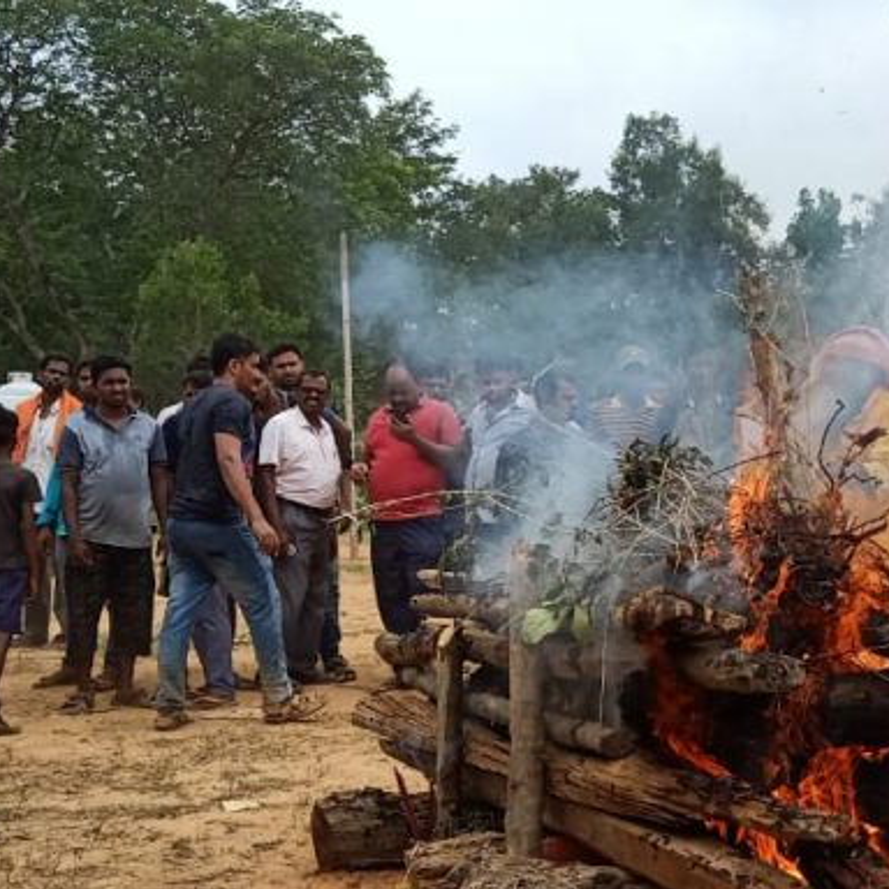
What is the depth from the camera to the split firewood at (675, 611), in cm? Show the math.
Edge pixels: (619, 612), (748, 618)
Actual size across the view ≈ 34.5 cm
Size in the image = √((748 − 619)² + (618 − 612)²) = 129 px
Focal length ≈ 1420 px
Distance = focal length × actual size ÷ size in the image = 1420 × 34.5 ÷ 129 = 379.8 cm
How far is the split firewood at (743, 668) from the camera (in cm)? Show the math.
Edge pixels: (681, 663), (804, 679)
Actual size across the view ≈ 32.6 cm
Size in the image = √((804 − 681)² + (679 − 663)²) = 124 px
Distance = focal length × actual size ÷ size in the image = 1420 × 32.6 ÷ 124 = 373.3 cm
